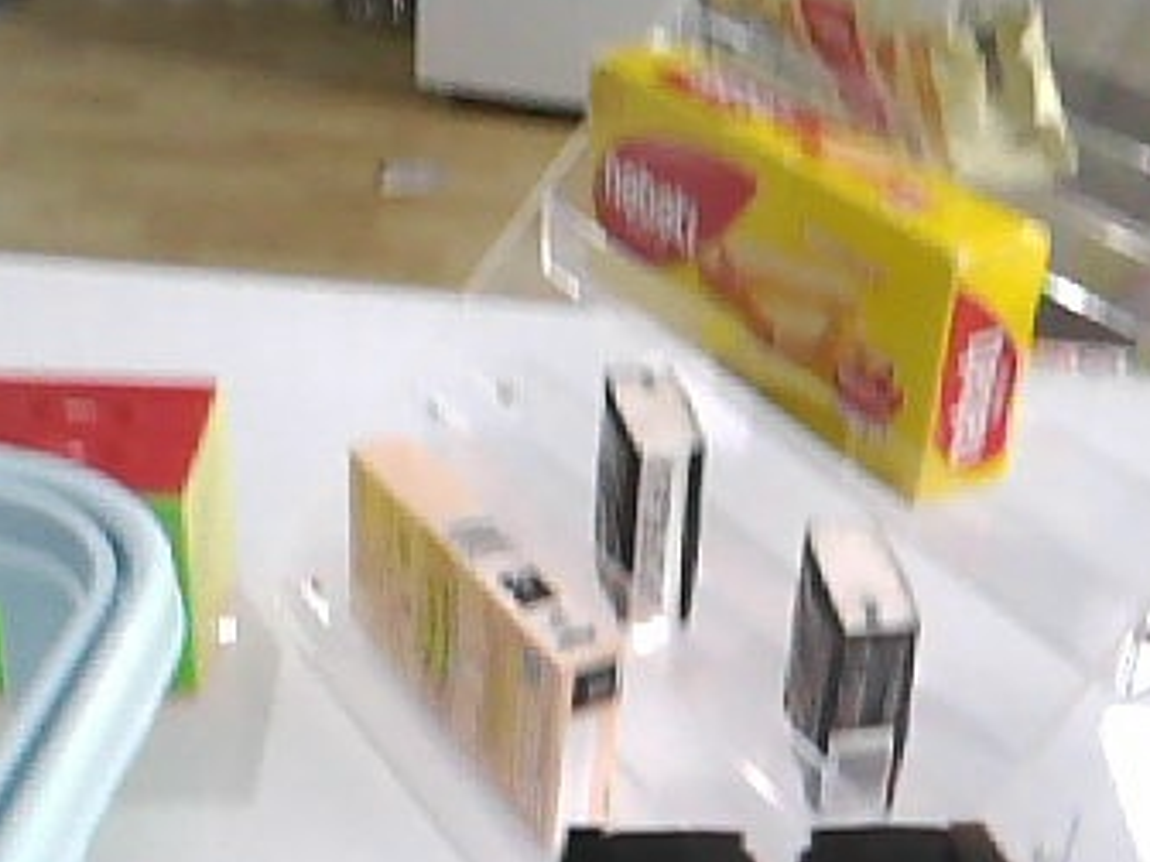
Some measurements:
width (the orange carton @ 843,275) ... 0.086 m
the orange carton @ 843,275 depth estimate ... 0.503 m
